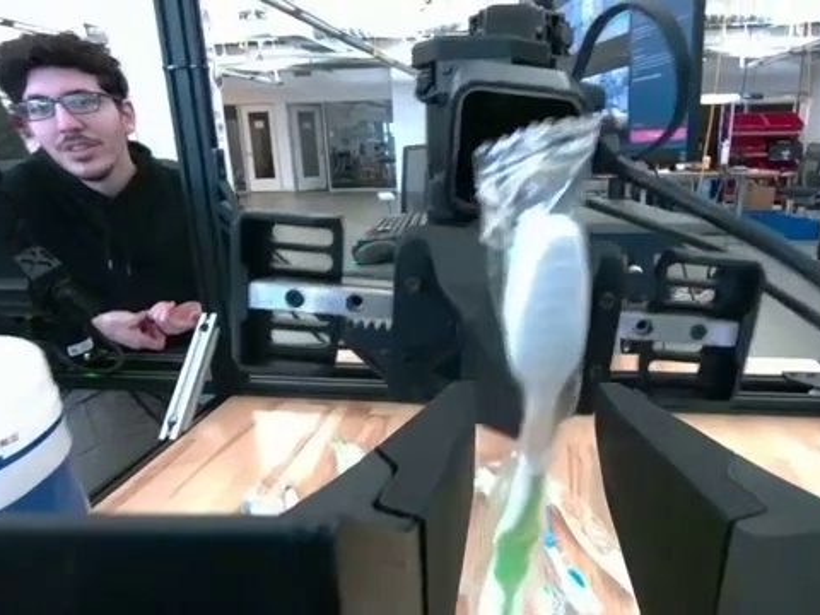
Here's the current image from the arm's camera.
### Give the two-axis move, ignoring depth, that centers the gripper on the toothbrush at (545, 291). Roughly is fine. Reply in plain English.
The move is 0 cm to the right and 2 cm up.

